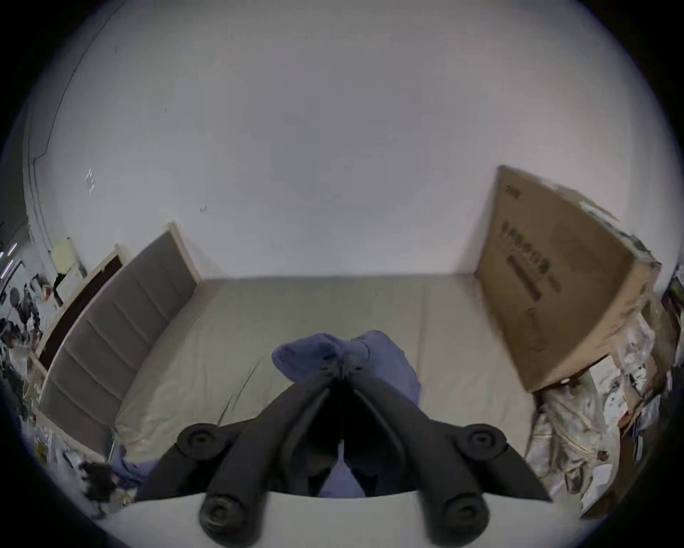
So how far away from us is the spot at pixel column 166, row 283 in this picture? Round it. Use a full sentence. From the lens, the spot at pixel column 166, row 283 is about 77 cm away.
What's the depth to the spot at pixel column 457, row 154? Round it. Use a full sentence. From the look of it, the spot at pixel column 457, row 154 is 56 cm from the camera.
For the spot at pixel column 467, row 176 and the spot at pixel column 464, row 273, which is farther from the camera? Use a full sentence. From the camera's viewpoint, the farther of the spot at pixel column 467, row 176 and the spot at pixel column 464, row 273 is the spot at pixel column 464, row 273.
Can you tell how far the spot at pixel column 473, row 118 is from the camera? Round it. Use a full sentence. In camera coordinates, the spot at pixel column 473, row 118 has a depth of 46 cm.
Depth-wise, the spot at pixel column 214, row 278 or the spot at pixel column 389, row 127: which comes first? Use a full sentence. In the comparison between the spot at pixel column 214, row 278 and the spot at pixel column 389, row 127, the closer to the camera is the spot at pixel column 389, row 127.
I'm wondering how far the spot at pixel column 457, row 154 is from the spot at pixel column 464, row 273. Round it. Use a full sentence. The 3D distance between the spot at pixel column 464, row 273 and the spot at pixel column 457, row 154 comes to 54 cm.
Taking depth into account, what's the distance between the spot at pixel column 473, row 118 and the spot at pixel column 214, row 278? Round it. Use a full sentence. The straight-line distance between the spot at pixel column 473, row 118 and the spot at pixel column 214, row 278 is 142 cm.
